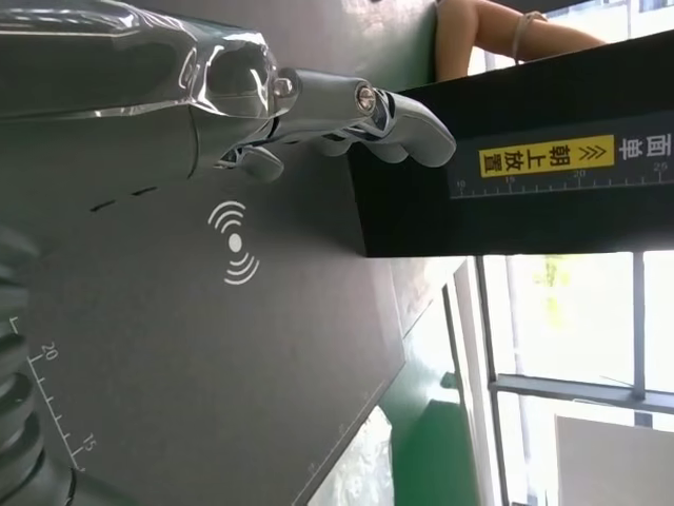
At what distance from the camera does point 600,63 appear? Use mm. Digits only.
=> 245
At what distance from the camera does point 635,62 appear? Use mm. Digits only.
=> 236
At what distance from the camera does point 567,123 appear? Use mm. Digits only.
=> 263
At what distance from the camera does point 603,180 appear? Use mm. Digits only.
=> 261
